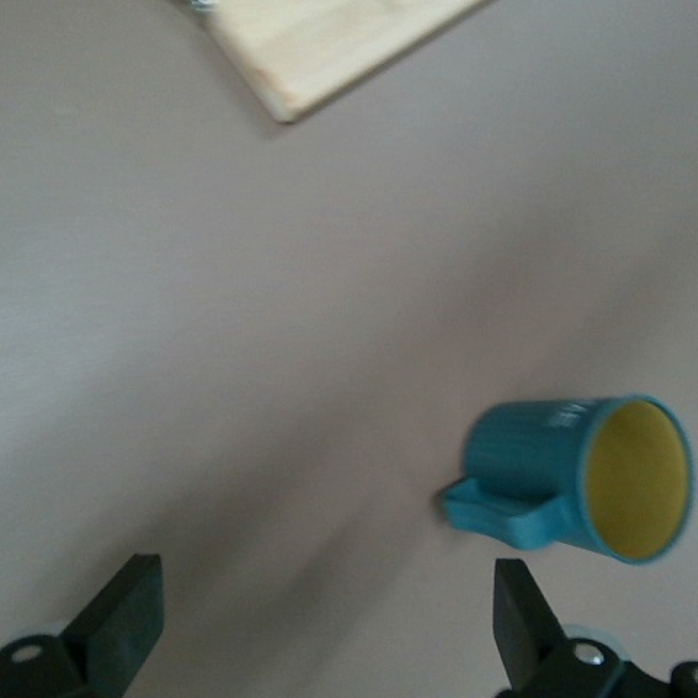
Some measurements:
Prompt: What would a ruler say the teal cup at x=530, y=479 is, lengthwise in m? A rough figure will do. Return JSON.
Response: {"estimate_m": 0.12}

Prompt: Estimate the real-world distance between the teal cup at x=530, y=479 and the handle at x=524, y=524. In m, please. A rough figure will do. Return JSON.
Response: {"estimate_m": 0.03}

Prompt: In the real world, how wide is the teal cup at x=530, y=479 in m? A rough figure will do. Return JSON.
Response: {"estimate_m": 0.07}

